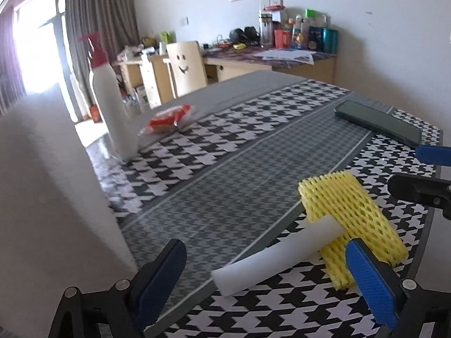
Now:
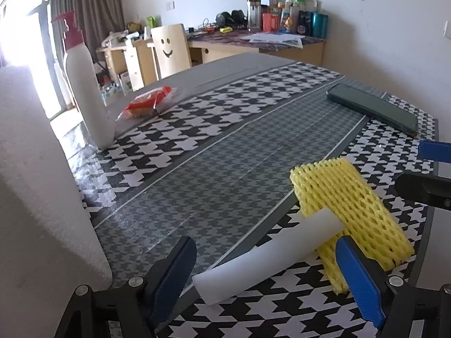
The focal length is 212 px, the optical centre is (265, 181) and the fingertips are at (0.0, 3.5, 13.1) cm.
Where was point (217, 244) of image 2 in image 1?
[233, 245]
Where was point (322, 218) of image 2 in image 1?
[324, 223]
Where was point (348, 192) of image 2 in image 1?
[349, 201]
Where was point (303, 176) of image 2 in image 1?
[310, 188]
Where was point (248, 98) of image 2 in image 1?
[261, 116]
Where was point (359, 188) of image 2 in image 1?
[360, 198]
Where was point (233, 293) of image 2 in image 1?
[245, 286]
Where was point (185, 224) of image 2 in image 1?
[205, 228]
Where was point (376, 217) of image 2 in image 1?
[374, 223]
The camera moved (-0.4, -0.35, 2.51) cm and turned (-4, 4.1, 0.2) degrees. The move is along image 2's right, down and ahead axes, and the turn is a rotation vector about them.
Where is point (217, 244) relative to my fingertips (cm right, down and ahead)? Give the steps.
In image 1: (233, 245)
Lens distortion: small
Without the rotation = (233, 245) rotated by (4, -4.1, -0.2) degrees = (218, 230)
Parallax in y = 230 - 244 = -14 px
Pixels from centre = 230 - 181 = 49 px
Depth = (focal length · move down - pixels from centre · move ahead) / parallax = (212 · (-0.35) - 49 · 2.51) / (-14) = (-74.2 - 122.99) / (-14) = -197.19 / (-14) = 14.1 cm
Right of the camera ≈ -3.3 cm
Down from the camera ≈ 4.4 cm
Offset = (right, down, depth) - fingertips = (-3.3, 4.4, 14.1) - (0.0, 3.5, 13.1) = (-3.3, 0.9, 1.0) cm
Would the fingertips close on that exact spot? maybe
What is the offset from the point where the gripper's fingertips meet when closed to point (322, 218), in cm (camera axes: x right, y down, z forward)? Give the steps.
In image 1: (324, 223)
Lens distortion: small
Without the rotation = (324, 223) rotated by (4, -4.1, -0.2) degrees = (308, 207)
Parallax in x = 308 - 322 = -14 px
Pixels from centre = 308 - 265 = 43 px
Depth = (focal length · move right - pixels from centre · move ahead) / parallax = (212 · (-0.4) - 43 · 2.51) / (-14) = (-84.8 - 107.93) / (-14) = -192.73 / (-14) = 13.8 cm
Right of the camera = (x - centre x) · depth / focal length = (322 - 265) · 13.8 / 212 = 3.7 cm
Down from the camera = (y - centre y) · depth / focal length = (218 - 181) · 13.8 / 212 = 2.4 cm
Offset = (right, down, depth) - fingertips = (3.7, 2.4, 13.8) - (0.0, 3.5, 13.1) = (3.7, -1.1, 0.7) cm
Would the fingertips close on that exact spot? maybe
